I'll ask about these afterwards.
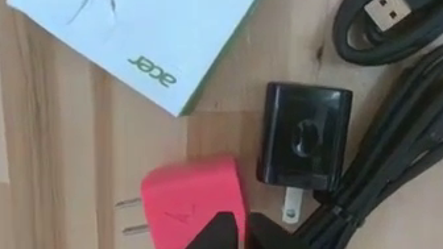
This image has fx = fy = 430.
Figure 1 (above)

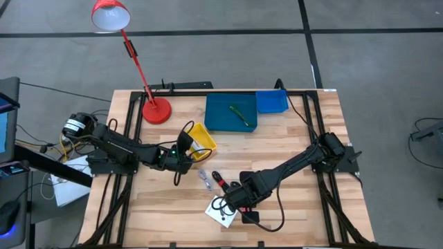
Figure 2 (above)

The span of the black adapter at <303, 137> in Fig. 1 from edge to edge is 3 centimetres.
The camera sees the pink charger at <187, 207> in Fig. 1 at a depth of 17 centimetres.
